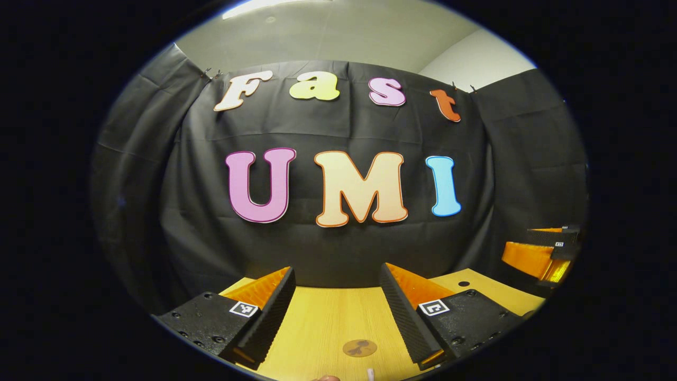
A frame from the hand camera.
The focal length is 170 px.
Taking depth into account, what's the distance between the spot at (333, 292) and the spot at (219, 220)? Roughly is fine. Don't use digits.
Six hundred thirty-two millimetres
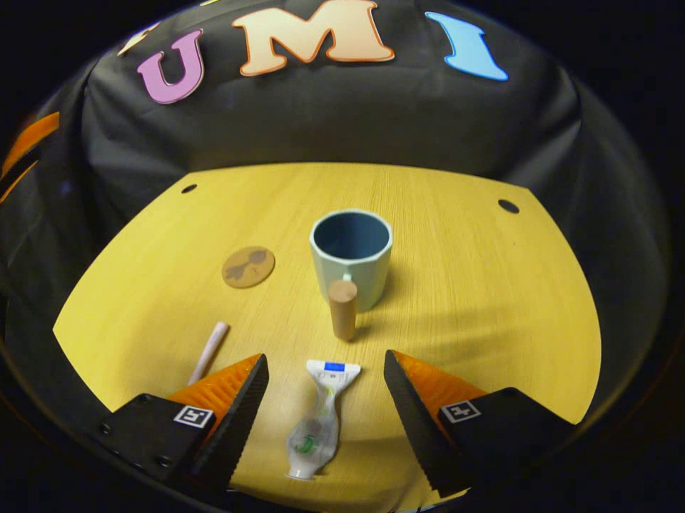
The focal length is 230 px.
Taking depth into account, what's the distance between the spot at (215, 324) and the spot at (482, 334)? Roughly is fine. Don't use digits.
Three hundred twenty-nine millimetres
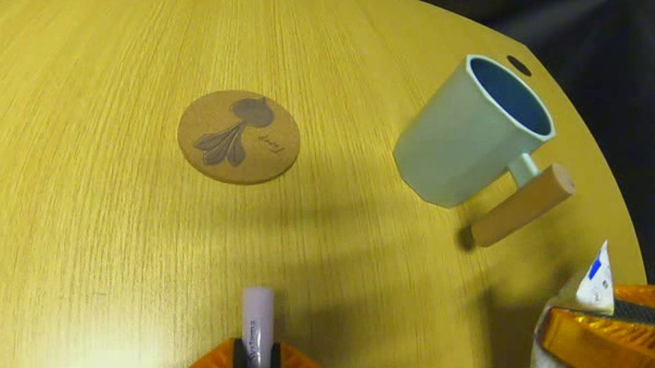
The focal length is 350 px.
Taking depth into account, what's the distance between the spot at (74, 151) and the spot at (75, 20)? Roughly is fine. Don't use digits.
Two hundred twenty-three millimetres
